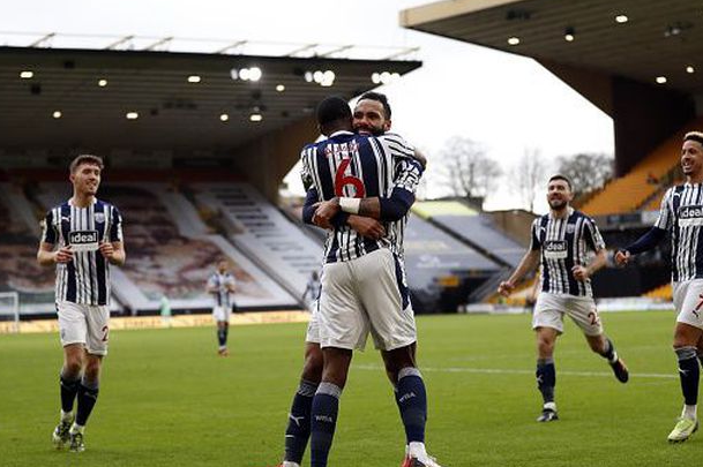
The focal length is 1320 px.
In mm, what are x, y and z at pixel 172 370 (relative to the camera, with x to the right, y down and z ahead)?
(-2919, 2241, 21510)

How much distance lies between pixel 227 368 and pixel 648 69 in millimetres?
38613

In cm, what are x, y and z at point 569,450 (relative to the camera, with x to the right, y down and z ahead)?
(161, 160, 970)

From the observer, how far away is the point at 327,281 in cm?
784

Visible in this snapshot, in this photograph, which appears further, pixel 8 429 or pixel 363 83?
pixel 363 83

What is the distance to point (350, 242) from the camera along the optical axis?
7.79m

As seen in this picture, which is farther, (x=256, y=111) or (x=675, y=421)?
(x=256, y=111)

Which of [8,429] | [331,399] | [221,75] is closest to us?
[331,399]

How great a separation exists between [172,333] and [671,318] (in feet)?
49.1

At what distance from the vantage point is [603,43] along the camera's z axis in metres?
50.9

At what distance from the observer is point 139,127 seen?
59853 mm

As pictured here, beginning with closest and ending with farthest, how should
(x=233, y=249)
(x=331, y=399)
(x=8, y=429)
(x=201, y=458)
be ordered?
(x=331, y=399), (x=201, y=458), (x=8, y=429), (x=233, y=249)

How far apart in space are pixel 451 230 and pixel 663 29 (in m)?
20.9

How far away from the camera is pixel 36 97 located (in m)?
51.8

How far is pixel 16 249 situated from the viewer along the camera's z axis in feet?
184

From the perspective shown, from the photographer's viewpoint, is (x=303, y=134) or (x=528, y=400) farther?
(x=303, y=134)

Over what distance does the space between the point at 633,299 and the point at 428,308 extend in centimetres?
1000

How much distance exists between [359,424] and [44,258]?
10.6 ft

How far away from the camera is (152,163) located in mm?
66019

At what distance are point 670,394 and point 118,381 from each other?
8.63 meters

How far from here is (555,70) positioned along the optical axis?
55384mm

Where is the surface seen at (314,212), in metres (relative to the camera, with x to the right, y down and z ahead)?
(-0.22, -0.12, 7.85)

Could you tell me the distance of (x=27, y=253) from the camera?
55.9 meters
